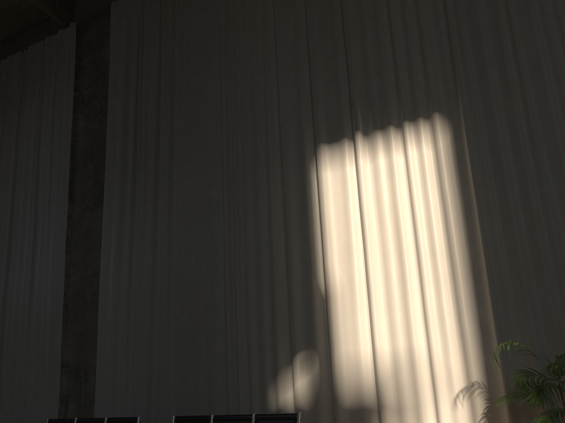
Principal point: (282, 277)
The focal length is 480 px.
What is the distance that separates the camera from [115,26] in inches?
370

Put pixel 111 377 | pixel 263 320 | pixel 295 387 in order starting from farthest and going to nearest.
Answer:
pixel 111 377, pixel 263 320, pixel 295 387

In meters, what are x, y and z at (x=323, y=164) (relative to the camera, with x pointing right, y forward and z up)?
(0.57, 6.76, 1.56)

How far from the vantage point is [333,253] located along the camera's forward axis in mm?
6480

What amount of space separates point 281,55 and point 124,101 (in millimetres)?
3226

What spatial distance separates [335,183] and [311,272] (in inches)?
50.9

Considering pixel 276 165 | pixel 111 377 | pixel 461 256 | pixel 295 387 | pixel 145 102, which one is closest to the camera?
pixel 461 256

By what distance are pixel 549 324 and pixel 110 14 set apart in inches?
385

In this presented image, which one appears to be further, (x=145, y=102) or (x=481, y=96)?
(x=145, y=102)

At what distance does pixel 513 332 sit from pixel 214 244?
168 inches

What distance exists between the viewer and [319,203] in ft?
22.3

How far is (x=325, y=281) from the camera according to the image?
21.4ft

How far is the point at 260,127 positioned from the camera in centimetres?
740

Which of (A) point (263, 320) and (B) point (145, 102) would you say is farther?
(B) point (145, 102)

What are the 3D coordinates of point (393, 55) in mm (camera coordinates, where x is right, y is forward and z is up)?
(1527, 6658, 3048)

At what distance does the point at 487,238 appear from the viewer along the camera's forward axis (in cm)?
566

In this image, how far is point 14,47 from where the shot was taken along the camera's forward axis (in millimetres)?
11174

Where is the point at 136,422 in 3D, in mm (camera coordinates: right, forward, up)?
(-1977, 6544, -1963)

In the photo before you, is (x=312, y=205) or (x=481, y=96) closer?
(x=481, y=96)

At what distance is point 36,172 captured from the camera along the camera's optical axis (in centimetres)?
966

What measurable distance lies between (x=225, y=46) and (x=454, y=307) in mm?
5592

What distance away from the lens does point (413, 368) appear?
5.74 meters

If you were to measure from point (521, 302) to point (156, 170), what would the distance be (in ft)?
19.5
